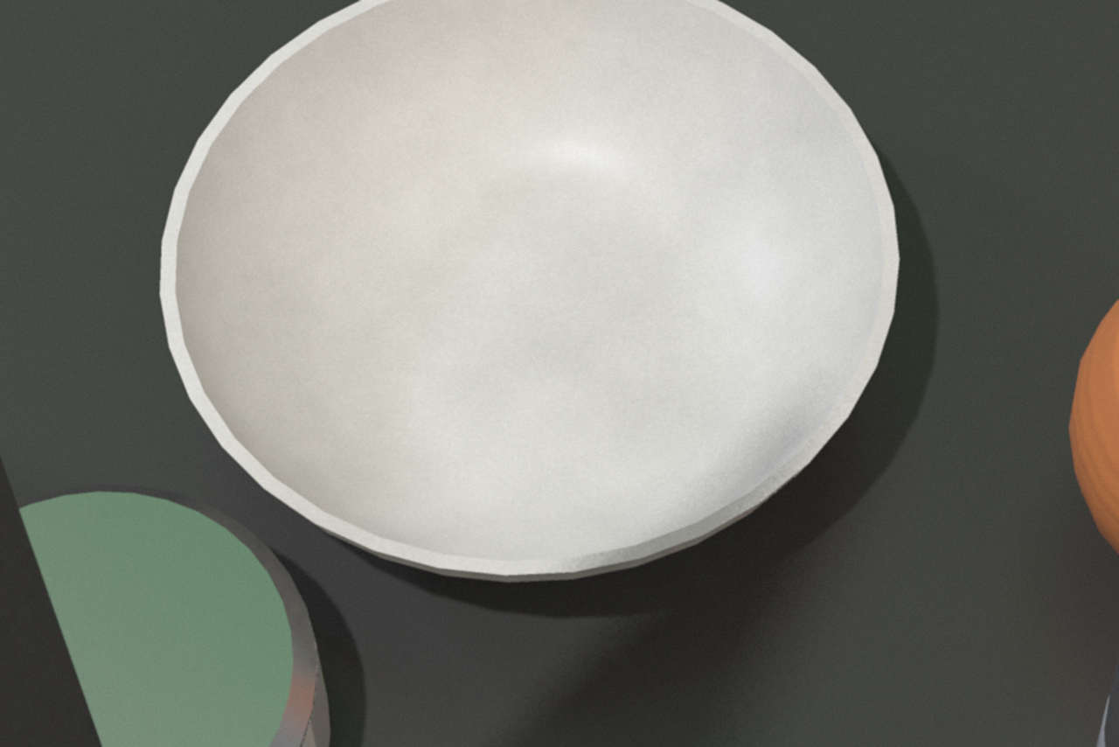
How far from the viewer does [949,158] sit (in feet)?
2.31

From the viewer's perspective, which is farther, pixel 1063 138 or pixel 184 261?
pixel 1063 138

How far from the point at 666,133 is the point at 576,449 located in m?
0.08

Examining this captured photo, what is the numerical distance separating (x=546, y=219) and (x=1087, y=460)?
13.8cm

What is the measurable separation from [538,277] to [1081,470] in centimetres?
12.9

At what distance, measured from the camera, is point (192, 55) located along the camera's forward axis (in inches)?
28.65

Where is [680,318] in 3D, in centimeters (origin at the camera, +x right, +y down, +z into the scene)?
(2.5, -1.1, 68.1)

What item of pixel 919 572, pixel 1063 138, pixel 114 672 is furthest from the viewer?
pixel 1063 138

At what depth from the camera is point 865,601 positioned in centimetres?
64.9

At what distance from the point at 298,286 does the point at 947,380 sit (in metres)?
0.14

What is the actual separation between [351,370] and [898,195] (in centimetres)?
12.4

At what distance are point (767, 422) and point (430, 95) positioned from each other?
10.7cm

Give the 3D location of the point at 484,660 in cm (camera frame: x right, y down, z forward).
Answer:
(-1.5, 5.7, 64.5)

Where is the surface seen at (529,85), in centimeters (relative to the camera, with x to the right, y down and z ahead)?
(-0.6, -6.2, 70.0)

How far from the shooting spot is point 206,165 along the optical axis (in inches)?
26.24

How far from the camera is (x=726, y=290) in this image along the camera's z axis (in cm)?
68.3

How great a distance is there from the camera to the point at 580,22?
2.277ft

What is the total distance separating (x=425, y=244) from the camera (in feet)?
2.27

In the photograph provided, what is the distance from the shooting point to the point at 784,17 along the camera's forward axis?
0.73 meters

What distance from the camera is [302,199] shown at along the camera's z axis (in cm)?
68.7

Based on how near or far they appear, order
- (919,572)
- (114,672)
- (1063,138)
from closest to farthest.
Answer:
(114,672), (919,572), (1063,138)

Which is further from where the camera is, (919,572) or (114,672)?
(919,572)

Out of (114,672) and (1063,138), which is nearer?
(114,672)
